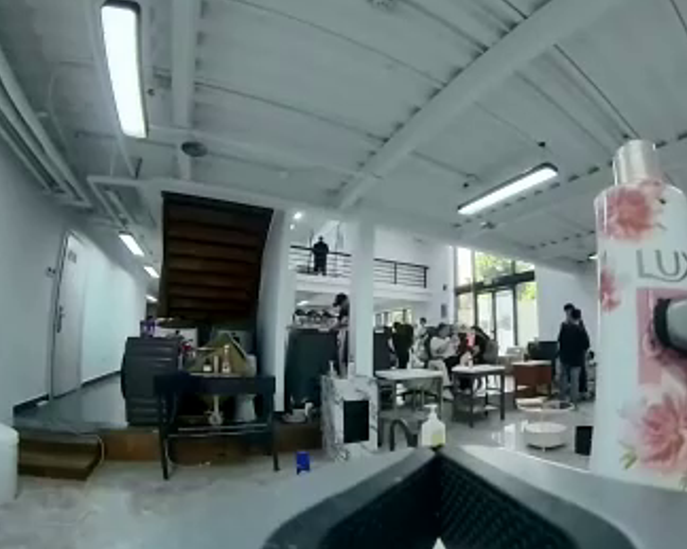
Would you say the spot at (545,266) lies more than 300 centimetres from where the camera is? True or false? True.
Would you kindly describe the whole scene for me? This is a large indoor space with a white ceiling, long ceiling lights and a dark staircase. Several people are gathered around tables in the background, and one person is on an upper level behind a railing. A large bottle and a dark gripper part are close to the camera.
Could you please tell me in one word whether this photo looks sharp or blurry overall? Blurry
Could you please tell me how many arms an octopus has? An octopus has eight arms.
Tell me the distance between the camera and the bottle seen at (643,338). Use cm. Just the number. 11
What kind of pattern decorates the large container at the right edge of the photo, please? It has a pattern of pink flowers on a white background.
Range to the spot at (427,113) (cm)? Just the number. 220
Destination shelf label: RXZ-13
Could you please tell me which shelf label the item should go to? Shelf label RXZ-13
